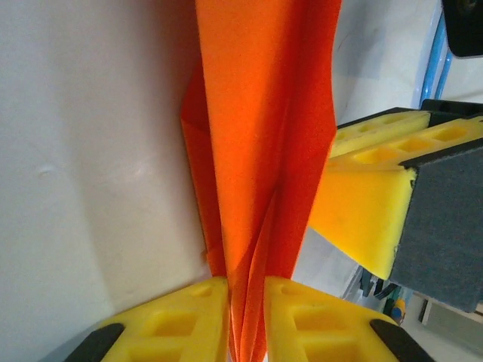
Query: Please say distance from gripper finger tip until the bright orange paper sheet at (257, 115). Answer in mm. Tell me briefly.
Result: Around 55 mm, I'd say.
